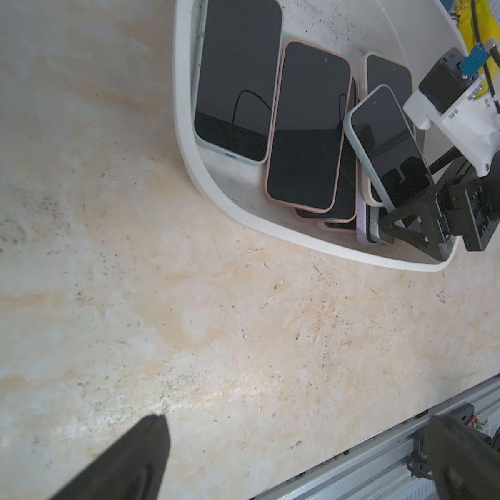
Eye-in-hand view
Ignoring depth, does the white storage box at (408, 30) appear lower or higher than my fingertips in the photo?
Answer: Higher
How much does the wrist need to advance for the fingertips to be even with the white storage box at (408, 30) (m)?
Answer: Around 0.366 m
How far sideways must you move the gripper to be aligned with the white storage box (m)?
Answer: Right 0.149 m
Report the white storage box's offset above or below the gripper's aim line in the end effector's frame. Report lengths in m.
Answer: Up 0.173 m
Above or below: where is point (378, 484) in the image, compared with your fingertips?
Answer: Below
